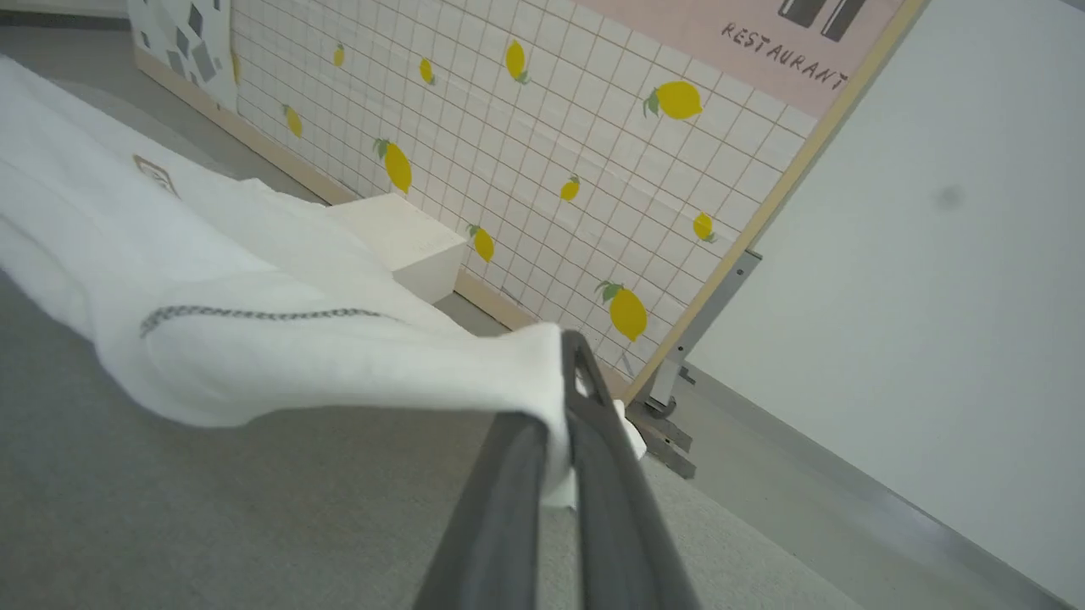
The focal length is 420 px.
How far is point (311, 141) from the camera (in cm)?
103.1
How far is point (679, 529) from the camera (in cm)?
28.9
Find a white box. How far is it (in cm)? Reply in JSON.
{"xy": [398, 241], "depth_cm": 81.9}
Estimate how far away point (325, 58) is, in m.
0.905
